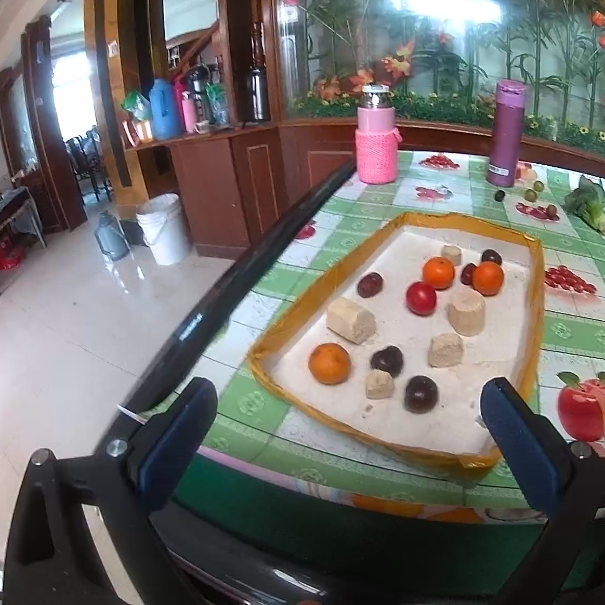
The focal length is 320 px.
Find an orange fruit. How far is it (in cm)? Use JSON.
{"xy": [330, 364], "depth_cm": 22.7}
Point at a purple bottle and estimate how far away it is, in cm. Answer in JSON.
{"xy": [509, 113], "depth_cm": 48.5}
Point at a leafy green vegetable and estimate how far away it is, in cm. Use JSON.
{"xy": [587, 202], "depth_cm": 44.7}
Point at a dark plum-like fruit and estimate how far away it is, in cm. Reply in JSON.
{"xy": [388, 359], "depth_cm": 23.8}
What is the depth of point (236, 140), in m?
1.320
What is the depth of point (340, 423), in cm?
17.9
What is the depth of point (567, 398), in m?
0.210
